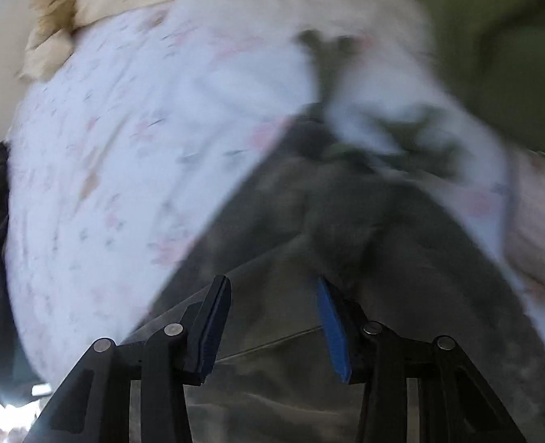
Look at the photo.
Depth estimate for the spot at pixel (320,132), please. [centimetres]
about 13.1 cm
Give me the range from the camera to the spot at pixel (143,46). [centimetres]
about 21.9 cm
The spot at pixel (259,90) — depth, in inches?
about 5.8 in
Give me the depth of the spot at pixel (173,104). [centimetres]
about 17.6 cm
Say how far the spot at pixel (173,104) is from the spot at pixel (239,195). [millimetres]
about 104 mm
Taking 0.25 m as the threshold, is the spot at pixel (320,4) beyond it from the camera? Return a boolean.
false
